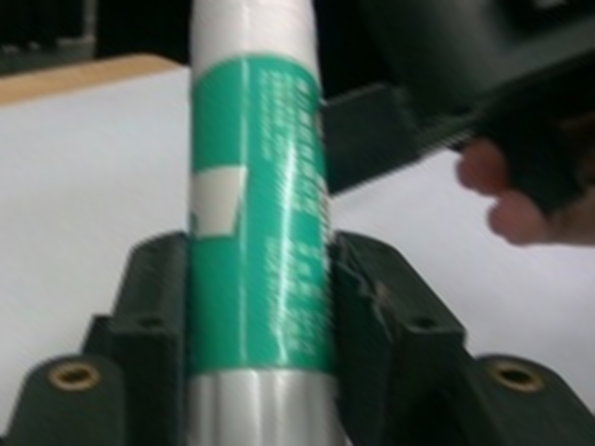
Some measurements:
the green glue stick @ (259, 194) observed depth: 3in
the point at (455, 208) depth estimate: 17in
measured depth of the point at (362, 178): 6in
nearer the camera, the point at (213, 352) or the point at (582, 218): the point at (213, 352)
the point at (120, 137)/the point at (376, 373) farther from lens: the point at (120, 137)
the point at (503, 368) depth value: 3in
